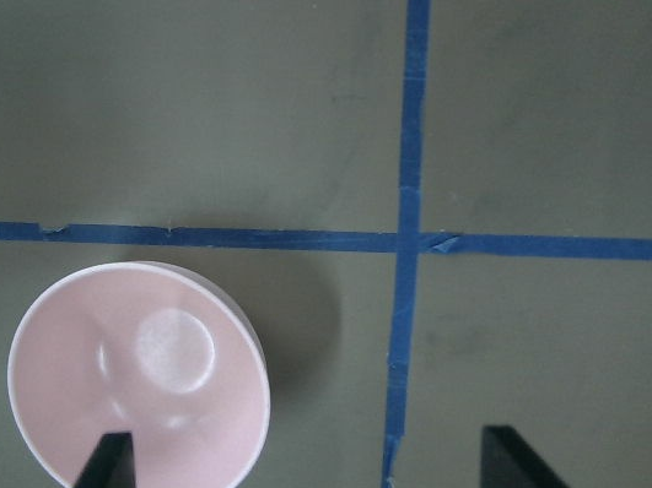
Operator: distance left right from fingers to the bowl at (139,389) (cm)?
Robot: left by 7.7
Operator: In the direction the gripper is pointing, how far off is the bowl at (139,389) (cm)? Just the number.
Robot: 13.3
